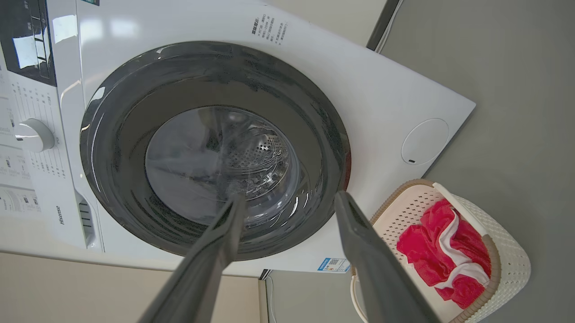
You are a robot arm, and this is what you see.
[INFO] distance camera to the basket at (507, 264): 0.28 m.
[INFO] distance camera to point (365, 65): 0.39 m.
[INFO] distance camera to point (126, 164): 0.41 m.
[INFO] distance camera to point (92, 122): 0.36 m.
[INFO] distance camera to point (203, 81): 0.34 m.
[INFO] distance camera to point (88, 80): 0.37 m.
